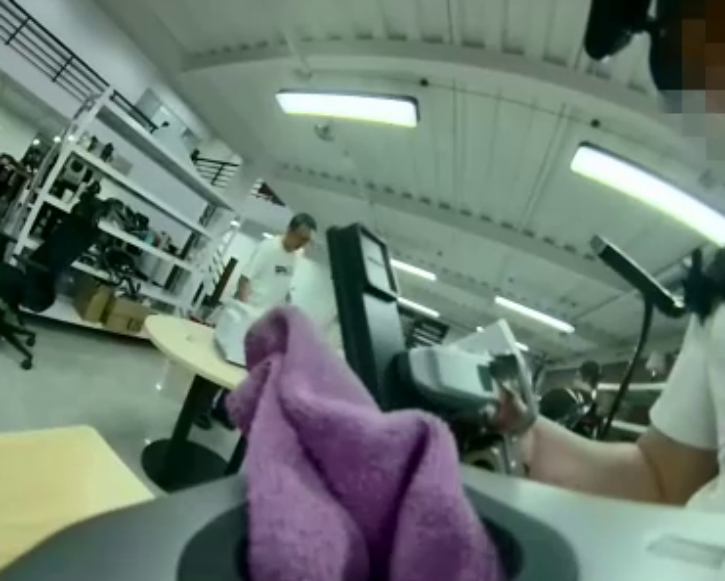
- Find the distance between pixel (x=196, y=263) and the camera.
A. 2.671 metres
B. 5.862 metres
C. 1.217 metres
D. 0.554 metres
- A
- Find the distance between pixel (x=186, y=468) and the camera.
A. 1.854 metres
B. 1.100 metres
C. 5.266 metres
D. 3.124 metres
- B
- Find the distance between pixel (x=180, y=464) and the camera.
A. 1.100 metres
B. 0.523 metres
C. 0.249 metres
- A
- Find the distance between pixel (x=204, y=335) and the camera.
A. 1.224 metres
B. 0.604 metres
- A
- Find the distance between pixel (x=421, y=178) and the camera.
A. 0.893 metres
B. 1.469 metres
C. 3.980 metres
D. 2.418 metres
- D
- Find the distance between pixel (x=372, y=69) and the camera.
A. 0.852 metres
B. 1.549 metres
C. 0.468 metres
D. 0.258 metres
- B
